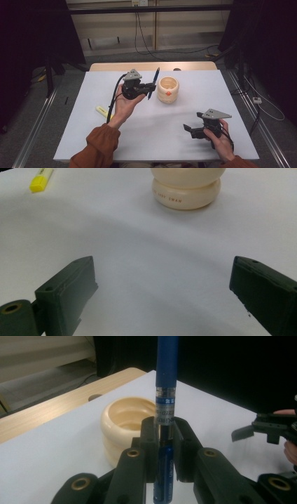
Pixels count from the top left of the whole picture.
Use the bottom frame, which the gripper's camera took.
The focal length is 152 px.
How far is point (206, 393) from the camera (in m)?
0.49
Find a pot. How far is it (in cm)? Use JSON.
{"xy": [124, 421], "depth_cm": 27.4}
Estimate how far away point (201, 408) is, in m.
0.42
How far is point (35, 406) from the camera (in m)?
0.38
